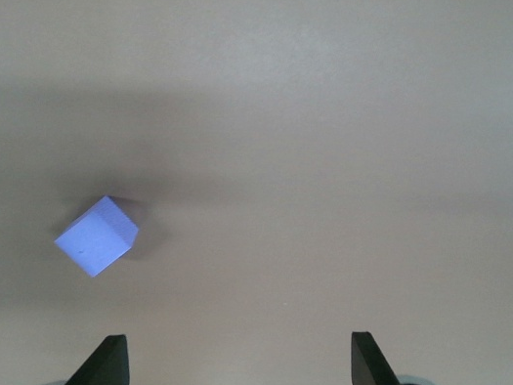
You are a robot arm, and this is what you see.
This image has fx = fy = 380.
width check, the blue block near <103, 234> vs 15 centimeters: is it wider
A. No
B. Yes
A
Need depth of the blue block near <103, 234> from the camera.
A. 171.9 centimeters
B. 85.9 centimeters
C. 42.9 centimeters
C
